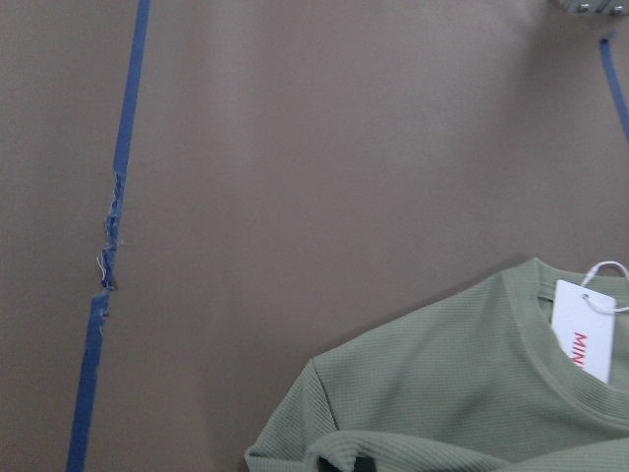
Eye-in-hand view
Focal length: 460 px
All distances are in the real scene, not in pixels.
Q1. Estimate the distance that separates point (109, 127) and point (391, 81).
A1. It's about 21.9 cm.

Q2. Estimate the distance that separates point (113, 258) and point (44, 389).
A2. It's about 8.6 cm.

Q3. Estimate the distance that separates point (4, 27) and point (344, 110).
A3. It's about 27.9 cm.

